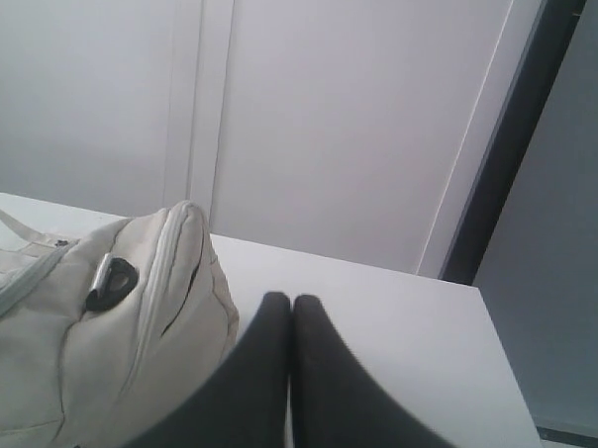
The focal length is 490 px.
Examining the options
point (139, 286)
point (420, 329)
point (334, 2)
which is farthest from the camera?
point (334, 2)

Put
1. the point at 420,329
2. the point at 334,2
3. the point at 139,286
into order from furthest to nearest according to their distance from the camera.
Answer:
the point at 334,2, the point at 420,329, the point at 139,286

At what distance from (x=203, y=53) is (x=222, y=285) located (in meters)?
0.672

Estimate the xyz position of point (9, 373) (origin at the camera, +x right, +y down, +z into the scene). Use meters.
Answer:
(-0.156, 0.080, 0.268)

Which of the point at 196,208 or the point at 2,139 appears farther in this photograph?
the point at 2,139

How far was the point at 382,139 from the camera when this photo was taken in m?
1.051

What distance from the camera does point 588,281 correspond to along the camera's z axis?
3.679ft

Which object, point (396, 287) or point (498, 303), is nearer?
point (396, 287)

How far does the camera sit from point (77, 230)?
698 millimetres

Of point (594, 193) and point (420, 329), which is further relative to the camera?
point (594, 193)

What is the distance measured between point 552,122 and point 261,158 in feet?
1.959

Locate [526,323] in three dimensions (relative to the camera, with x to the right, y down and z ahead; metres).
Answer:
(0.543, 0.238, 1.201)

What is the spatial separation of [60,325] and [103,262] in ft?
0.221

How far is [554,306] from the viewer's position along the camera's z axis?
1.167 metres

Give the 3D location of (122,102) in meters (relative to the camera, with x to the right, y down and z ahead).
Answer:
(-0.391, -0.270, 1.069)

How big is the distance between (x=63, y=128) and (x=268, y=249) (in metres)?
0.644

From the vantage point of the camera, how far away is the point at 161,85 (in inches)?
41.18

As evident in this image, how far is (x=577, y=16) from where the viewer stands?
841 millimetres

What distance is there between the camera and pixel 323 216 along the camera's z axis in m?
1.164

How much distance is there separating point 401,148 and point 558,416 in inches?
34.72

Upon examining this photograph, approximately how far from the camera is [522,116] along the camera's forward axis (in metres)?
0.937

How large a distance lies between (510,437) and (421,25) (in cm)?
72.7

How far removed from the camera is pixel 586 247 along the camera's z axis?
1.076 metres
